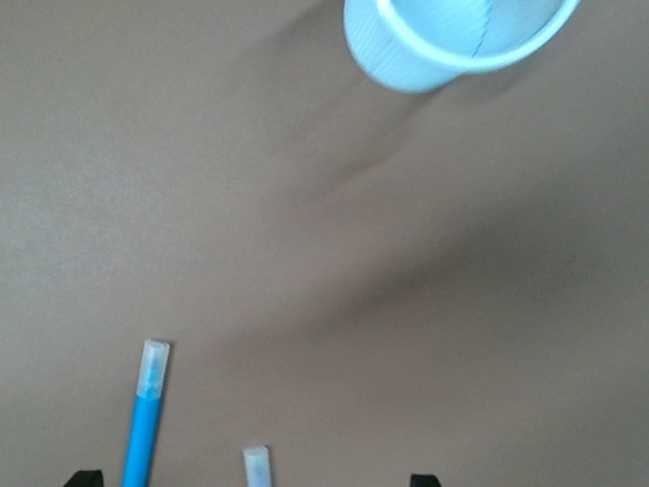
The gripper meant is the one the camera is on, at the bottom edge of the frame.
the marker located at (153, 364) lateral offset from the fingertips (cm) = left 8
the pale blue cup located at (396, 19) sideways correction (cm) = right 5
the marker located at (153, 364) forward separation from the jaw tips along the tool axis (cm) = 17
